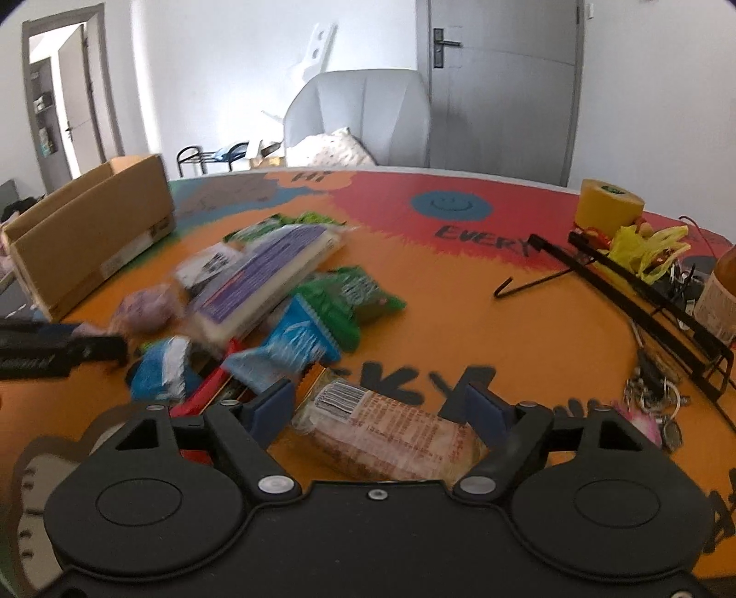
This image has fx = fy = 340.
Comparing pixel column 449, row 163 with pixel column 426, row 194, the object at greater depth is pixel column 449, row 163.
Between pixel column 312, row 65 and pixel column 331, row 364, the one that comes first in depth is pixel column 331, row 364.
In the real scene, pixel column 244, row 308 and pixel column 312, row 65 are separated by 193.2 cm, point to point.
